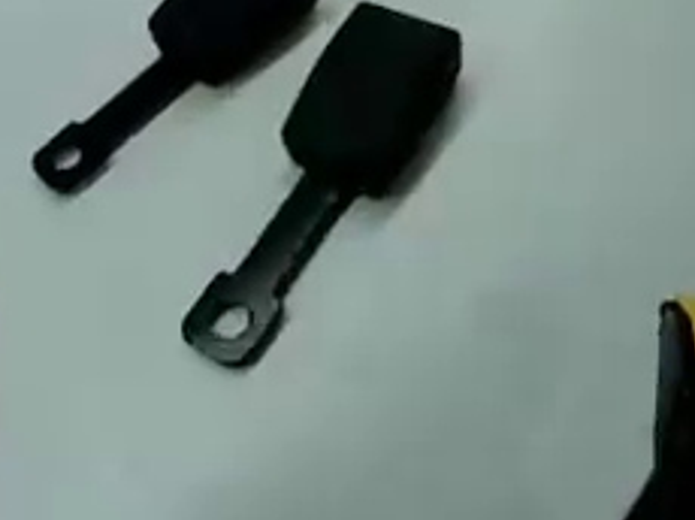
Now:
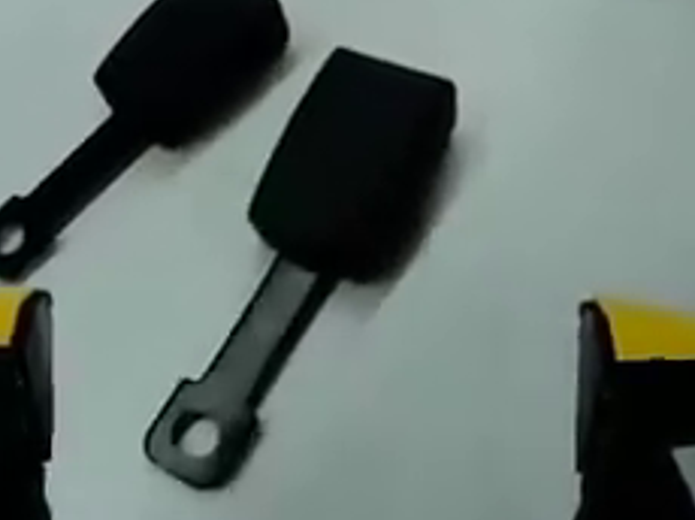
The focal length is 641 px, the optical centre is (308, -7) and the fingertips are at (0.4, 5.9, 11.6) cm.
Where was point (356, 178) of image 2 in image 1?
[373, 105]
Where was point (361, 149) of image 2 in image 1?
[378, 87]
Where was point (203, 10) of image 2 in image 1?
out of view
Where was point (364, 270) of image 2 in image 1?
[379, 187]
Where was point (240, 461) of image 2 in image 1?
[266, 343]
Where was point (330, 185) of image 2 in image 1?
[352, 117]
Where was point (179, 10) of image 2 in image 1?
out of view
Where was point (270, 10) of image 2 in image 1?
out of view
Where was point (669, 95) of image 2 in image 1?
[652, 60]
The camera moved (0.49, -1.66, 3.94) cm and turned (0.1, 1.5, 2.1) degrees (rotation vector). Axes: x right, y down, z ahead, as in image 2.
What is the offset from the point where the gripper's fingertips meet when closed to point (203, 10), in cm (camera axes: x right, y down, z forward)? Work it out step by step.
In image 1: out of view, so can't triangulate
Depth by eye ≈ 25.4 cm
Right of the camera = (x − centre x) × depth / focal length = (203 − 308) × 25.4 / 641 = -4.2 cm
Down from the camera = (y − centre y) × depth / focal length = (10 − (-7)) × 25.4 / 641 = 0.7 cm
Offset = (right, down, depth) − fingertips = (-4.2, 0.7, 25.4) − (0.4, 5.9, 11.6) = (-4.6, -5.2, 13.8) cm
Would the fingertips close on that exact spot? no
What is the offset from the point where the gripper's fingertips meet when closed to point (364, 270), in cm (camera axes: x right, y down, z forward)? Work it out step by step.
In image 1: (379, 187)
Lens distortion: too large to triangulate
Depth by eye ≈ 18.6 cm
Right of the camera ≈ 1.7 cm
Down from the camera ≈ 8.6 cm
Offset = (right, down, depth) − fingertips = (1.7, 8.6, 18.6) − (0.4, 5.9, 11.6) = (1.3, 2.7, 7.0) cm
Would the fingertips close on that exact spot? no
